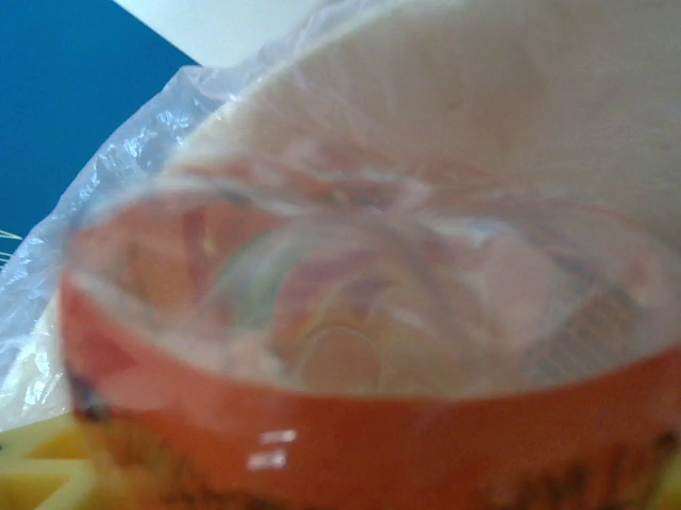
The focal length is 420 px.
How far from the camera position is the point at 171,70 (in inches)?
7.14

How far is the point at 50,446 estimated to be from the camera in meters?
0.067

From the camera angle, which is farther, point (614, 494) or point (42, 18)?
point (42, 18)

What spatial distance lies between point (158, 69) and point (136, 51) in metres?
0.011

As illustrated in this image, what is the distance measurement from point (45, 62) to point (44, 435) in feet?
0.528

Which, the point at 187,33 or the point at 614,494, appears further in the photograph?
the point at 187,33

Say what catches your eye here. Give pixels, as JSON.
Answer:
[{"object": "orange-labelled bottle", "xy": [362, 351]}]

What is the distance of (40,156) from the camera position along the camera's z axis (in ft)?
0.664

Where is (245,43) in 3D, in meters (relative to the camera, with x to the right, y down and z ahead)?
(-0.040, -0.091, 0.178)

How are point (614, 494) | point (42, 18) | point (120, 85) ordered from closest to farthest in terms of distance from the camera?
1. point (614, 494)
2. point (42, 18)
3. point (120, 85)

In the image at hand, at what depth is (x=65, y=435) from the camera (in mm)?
70

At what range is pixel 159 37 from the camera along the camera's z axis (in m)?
0.168

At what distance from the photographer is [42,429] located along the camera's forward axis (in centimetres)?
7.0

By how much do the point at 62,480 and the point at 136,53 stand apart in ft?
0.550

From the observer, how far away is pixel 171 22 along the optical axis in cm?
16.4

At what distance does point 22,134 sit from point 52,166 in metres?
0.021

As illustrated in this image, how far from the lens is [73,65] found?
0.557 ft

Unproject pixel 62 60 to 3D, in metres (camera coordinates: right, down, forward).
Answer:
(-0.112, -0.079, 0.167)
